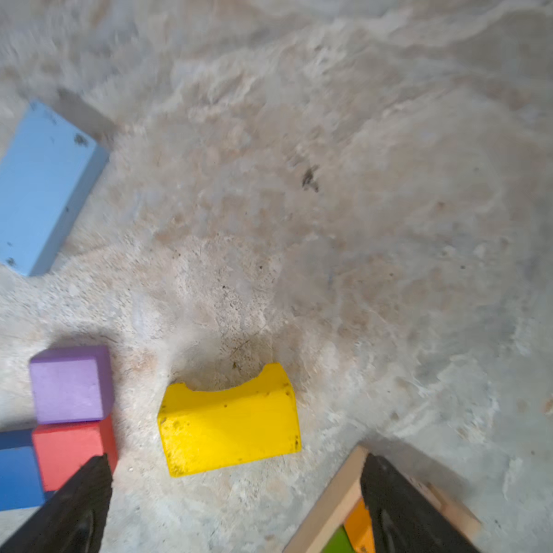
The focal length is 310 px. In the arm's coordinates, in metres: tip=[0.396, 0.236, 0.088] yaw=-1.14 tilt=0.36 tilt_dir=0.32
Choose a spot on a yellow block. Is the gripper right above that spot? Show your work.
Yellow block: at (230, 427)
Going straight down, the gripper lands at: (228, 416)
Error right in the image ≈ 0.001 m
Error up in the image ≈ -0.005 m
Image right, in the arm's axes = (cos(yaw), sin(yaw)) = (cos(-1.14), sin(-1.14)) = (0.418, -0.909)
Image up, in the arm's axes = (-sin(yaw), cos(yaw)) = (0.909, 0.418)
Move = error right · image right + error up · image up = 0.001 · (0.418, -0.909) + (-0.005) · (0.909, 0.418) = (-0.004, -0.003) m
Target = tip + move = (0.396, 0.236) + (-0.004, -0.003) = (0.392, 0.233) m
Length of the move = √((-0.004)² + (-0.003)²) = 0.005 m
Lined up (within 0.02 m)? 0.005 < 0.02, so yes
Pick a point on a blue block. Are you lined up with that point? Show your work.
Blue block: at (52, 164)
Going straight down, the gripper lands at: (228, 416)
Error right in the image ≈ -0.070 m
Error up in the image ≈ 0.097 m
Image right, in the arm's axes = (cos(yaw), sin(yaw)) = (cos(-1.14), sin(-1.14)) = (0.418, -0.909)
Image up, in the arm's axes = (-sin(yaw), cos(yaw)) = (0.909, 0.418)
Move = error right · image right + error up · image up = -0.070 · (0.418, -0.909) + 0.097 · (0.909, 0.418) = (0.059, 0.104) m
Target = tip + move = (0.396, 0.236) + (0.059, 0.104) = (0.455, 0.340) m
Length of the move = √(0.059² + 0.104²) = 0.120 m
Lined up (within 0.02 m)? 0.120 ≥ 0.02, so no
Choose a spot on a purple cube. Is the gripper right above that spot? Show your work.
Purple cube: at (71, 373)
Going straight down, the gripper lands at: (228, 416)
Error right in the image ≈ -0.069 m
Error up in the image ≈ 0.015 m
Image right, in the arm's axes = (cos(yaw), sin(yaw)) = (cos(-1.14), sin(-1.14)) = (0.418, -0.909)
Image up, in the arm's axes = (-sin(yaw), cos(yaw)) = (0.909, 0.418)
Move = error right · image right + error up · image up = -0.069 · (0.418, -0.909) + 0.015 · (0.909, 0.418) = (-0.015, 0.069) m
Target = tip + move = (0.396, 0.236) + (-0.015, 0.069) = (0.381, 0.305) m
Length of the move = √((-0.015)² + 0.069²) = 0.071 m
Lined up (within 0.02 m)? 0.071 ≥ 0.02, so no
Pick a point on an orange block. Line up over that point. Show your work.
Orange block: at (67, 444)
Going straight down, the gripper lands at: (228, 416)
Error right in the image ≈ -0.074 m
Error up in the image ≈ -0.017 m
Image right, in the arm's axes = (cos(yaw), sin(yaw)) = (cos(-1.14), sin(-1.14)) = (0.418, -0.909)
Image up, in the arm's axes = (-sin(yaw), cos(yaw)) = (0.909, 0.418)
Move = error right · image right + error up · image up = -0.074 · (0.418, -0.909) + (-0.017) · (0.909, 0.418) = (-0.046, 0.060) m
Target = tip + move = (0.396, 0.236) + (-0.046, 0.060) = (0.350, 0.296) m
Length of the move = √((-0.046)² + 0.060²) = 0.076 m
Already lined up (within 0.02 m)? 0.076 ≥ 0.02, so no
